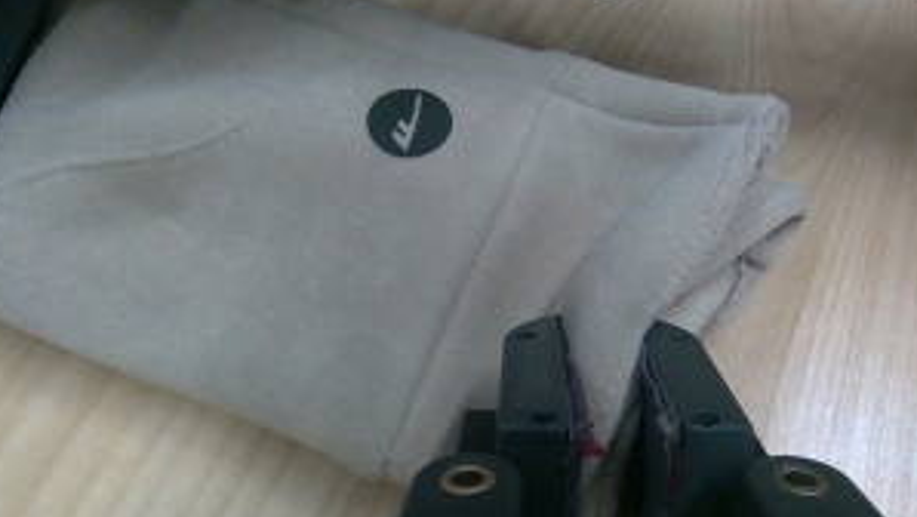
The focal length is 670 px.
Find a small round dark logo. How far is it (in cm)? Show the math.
Pixel: (407, 121)
Edges: (367, 123), (450, 123)
Size in pixels = 450 - 367 = 83 px
Actual size ≈ 1.7 cm
Depth = focal length * actual size / size in pixels = 670 * 1.7 / 83 = 13.7 cm
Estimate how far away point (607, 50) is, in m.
0.190
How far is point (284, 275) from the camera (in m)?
0.128
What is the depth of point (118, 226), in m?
0.133
